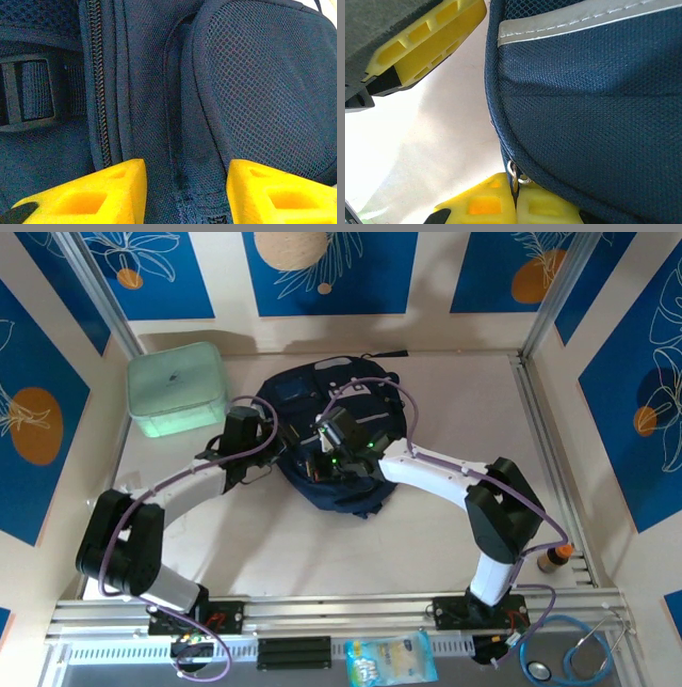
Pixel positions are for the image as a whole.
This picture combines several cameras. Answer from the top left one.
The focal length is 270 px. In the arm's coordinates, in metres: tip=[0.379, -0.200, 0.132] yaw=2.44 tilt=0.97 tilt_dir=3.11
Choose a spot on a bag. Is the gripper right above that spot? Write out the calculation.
Bag: pixel (238, 45)
Where the gripper would land: (85, 148)
Gap right in the image ~ 0.045 m
Gap up in the image ~ 0.052 m
Image right, in the arm's axes = (cos(yaw), sin(yaw)) = (cos(2.44), sin(2.44)) = (-0.764, 0.645)
Image up, in the arm's axes = (-sin(yaw), cos(yaw)) = (-0.645, -0.764)
Move = gap right * image right + gap up * image up = 0.045 * (-0.764, 0.645) + 0.052 * (-0.645, -0.764) = (-0.068, -0.011) m
New position = tip + move = (0.379, -0.200) + (-0.068, -0.011) = (0.311, -0.211) m
Distance to move = sqrt((-0.068)**2 + (-0.011)**2) = 0.069 m
Lined up (within 0.02 m)? 0.069 >= 0.02, so no
